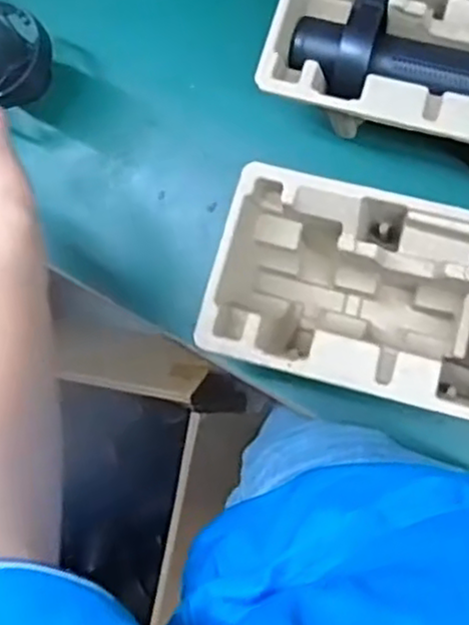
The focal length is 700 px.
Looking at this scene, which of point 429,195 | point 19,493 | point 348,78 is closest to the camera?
point 19,493

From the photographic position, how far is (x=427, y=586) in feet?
0.80

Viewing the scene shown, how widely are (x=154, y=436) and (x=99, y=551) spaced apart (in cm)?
20.7

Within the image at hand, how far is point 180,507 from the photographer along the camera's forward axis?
1.01 meters

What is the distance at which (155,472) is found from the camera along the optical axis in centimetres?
122.2

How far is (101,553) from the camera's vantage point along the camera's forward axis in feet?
4.14

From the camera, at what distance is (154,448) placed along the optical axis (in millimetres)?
1222

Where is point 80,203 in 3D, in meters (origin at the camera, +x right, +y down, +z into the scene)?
(-0.142, -0.105, 0.673)

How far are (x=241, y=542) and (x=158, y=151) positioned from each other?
366 millimetres

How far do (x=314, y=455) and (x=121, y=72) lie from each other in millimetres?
416

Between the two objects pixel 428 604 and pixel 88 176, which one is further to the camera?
pixel 88 176

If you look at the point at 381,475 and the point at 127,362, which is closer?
the point at 381,475

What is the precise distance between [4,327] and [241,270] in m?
0.20

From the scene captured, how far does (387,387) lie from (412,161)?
0.23 meters

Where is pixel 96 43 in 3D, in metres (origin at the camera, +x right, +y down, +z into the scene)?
(-0.139, -0.272, 0.697)

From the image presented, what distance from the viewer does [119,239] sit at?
2.189 ft

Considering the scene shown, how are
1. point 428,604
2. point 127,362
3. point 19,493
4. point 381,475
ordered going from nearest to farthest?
point 428,604, point 19,493, point 381,475, point 127,362

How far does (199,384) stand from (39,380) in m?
0.59

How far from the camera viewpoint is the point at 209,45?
0.66m

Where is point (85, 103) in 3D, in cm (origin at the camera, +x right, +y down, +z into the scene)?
(-14.6, -20.8, 69.4)

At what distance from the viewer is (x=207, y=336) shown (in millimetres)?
523

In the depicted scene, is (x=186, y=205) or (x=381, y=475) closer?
(x=381, y=475)

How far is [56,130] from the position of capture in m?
0.69
